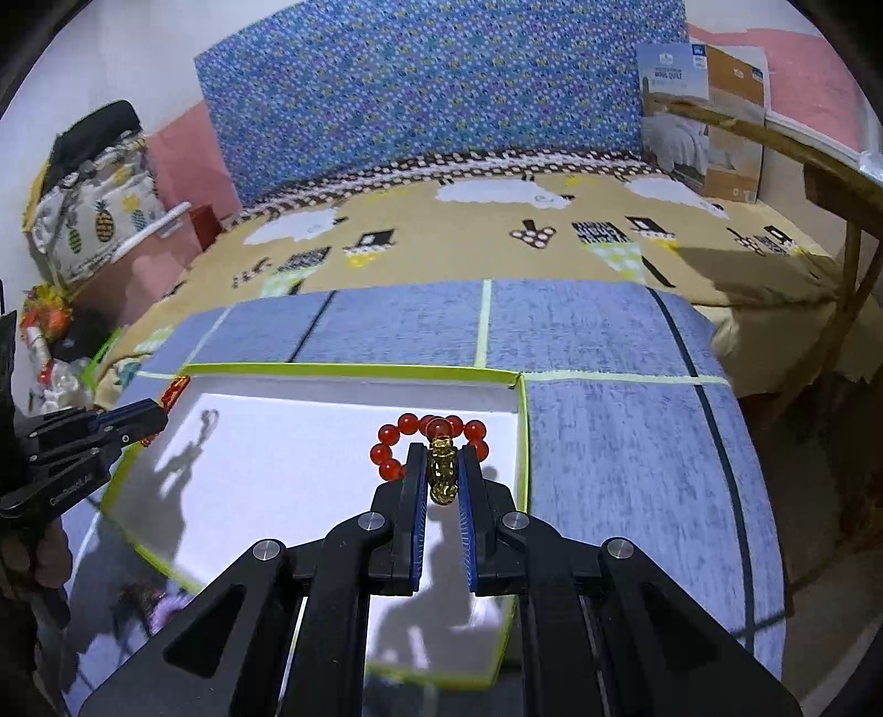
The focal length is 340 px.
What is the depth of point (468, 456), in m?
0.107
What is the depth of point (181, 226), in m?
0.836
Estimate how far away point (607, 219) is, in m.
0.566
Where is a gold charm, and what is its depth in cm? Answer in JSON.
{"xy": [442, 469], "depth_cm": 11.6}
